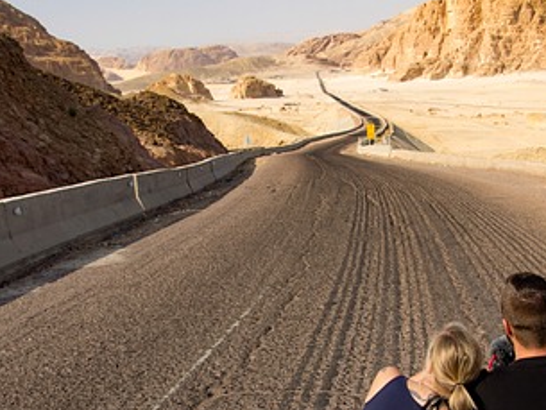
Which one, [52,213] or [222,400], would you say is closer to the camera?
[222,400]

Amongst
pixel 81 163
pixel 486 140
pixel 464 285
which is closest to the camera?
pixel 464 285

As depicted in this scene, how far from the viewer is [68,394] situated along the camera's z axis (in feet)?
16.8

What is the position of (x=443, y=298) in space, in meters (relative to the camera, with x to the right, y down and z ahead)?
(1.75, 0.96, 7.65)

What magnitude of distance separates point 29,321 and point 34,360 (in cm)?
122

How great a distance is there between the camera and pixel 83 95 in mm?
25068

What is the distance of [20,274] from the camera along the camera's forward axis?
904 centimetres

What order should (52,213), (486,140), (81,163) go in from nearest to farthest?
(52,213), (81,163), (486,140)

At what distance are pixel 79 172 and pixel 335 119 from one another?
63336mm

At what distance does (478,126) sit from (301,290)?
51.5m

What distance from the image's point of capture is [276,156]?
36113 millimetres

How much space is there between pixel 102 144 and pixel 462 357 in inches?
697

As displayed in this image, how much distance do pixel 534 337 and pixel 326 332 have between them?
3426 mm

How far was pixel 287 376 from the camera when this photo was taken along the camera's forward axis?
5.40 meters

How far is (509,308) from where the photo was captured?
3210 millimetres

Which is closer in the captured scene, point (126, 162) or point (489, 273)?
point (489, 273)

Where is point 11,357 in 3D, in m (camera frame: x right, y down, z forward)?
(-2.07, 1.21, 5.96)

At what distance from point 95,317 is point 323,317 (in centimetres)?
214

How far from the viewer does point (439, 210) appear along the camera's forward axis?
14739mm

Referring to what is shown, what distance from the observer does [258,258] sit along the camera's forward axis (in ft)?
31.9

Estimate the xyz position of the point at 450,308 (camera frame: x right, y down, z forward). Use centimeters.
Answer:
(172, 101, 722)

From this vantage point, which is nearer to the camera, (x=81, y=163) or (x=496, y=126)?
(x=81, y=163)

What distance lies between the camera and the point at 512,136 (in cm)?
4748
